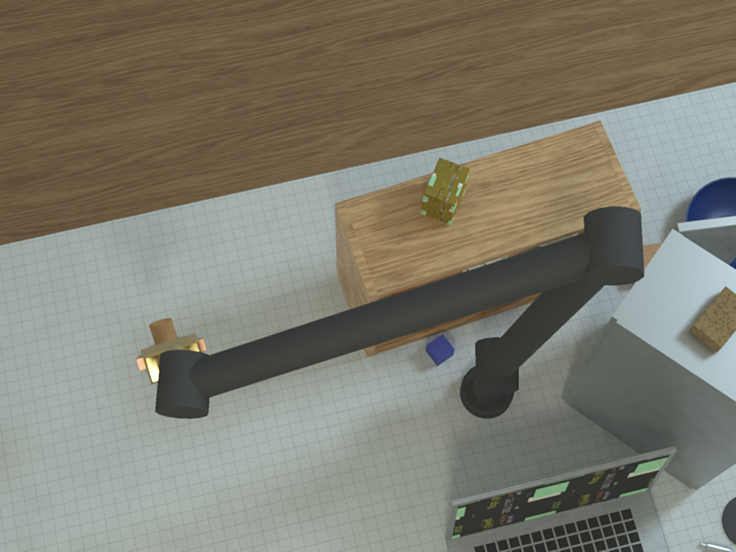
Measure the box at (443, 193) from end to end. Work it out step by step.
Actual size ≈ 8.9 cm
Endpoints: (434, 218), (455, 164)
Size in the image = √((455 - 434)² + (218 - 164)²) = 58 px
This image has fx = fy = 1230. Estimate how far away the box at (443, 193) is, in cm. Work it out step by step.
Depth = focal length · actual size / size in the image = 1230 · 8.9 / 58 = 188.7 cm
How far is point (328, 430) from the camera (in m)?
2.050
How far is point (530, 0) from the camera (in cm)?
340.5
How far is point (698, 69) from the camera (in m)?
3.337
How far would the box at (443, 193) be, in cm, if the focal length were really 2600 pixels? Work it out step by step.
Depth = focal length · actual size / size in the image = 2600 · 8.9 / 58 = 399.0 cm
